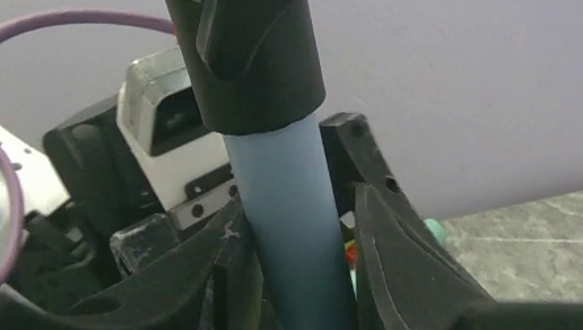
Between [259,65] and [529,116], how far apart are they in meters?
0.710

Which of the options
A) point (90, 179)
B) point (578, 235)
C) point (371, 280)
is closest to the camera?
point (371, 280)

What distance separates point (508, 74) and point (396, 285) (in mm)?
697

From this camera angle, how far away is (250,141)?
116 millimetres

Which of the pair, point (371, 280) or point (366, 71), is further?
point (366, 71)

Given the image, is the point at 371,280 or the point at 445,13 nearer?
the point at 371,280

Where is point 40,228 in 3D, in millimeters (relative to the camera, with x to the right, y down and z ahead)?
(-141, 35, 334)

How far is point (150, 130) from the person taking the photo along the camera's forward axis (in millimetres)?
240

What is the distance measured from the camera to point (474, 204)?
2.604 ft

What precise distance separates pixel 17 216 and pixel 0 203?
20 millimetres

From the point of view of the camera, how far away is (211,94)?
115 millimetres

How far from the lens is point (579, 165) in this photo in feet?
2.538

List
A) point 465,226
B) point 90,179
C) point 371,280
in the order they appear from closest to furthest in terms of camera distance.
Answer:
point 371,280 → point 90,179 → point 465,226

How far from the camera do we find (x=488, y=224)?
724mm

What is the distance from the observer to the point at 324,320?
13.4 cm

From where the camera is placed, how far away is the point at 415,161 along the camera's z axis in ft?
2.494

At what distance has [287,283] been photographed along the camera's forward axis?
0.430 feet

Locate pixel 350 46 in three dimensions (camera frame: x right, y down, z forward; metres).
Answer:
(0.073, -0.145, 0.690)

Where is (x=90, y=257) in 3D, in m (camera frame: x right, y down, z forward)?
(-0.109, 0.049, 0.323)

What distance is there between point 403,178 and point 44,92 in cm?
46.7

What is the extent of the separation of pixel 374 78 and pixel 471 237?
23.3cm
